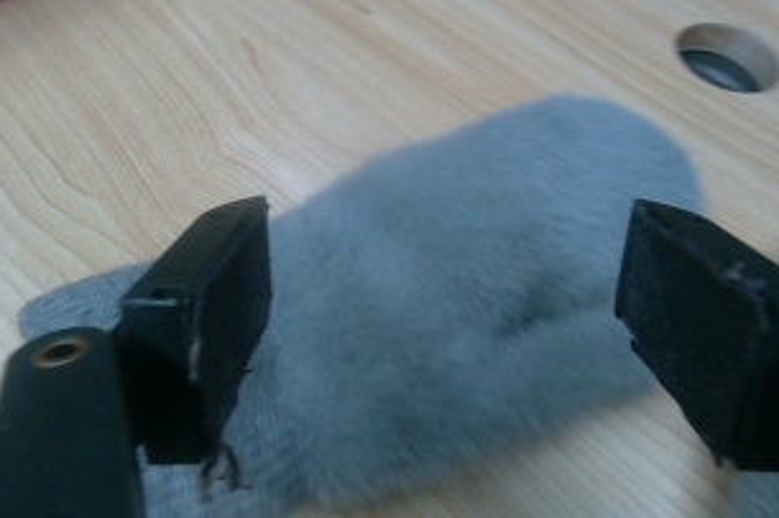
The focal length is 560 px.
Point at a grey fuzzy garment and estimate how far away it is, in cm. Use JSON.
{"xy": [445, 330], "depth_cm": 15.5}
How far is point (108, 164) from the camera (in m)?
0.218
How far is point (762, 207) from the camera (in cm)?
21.7
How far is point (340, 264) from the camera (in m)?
0.166
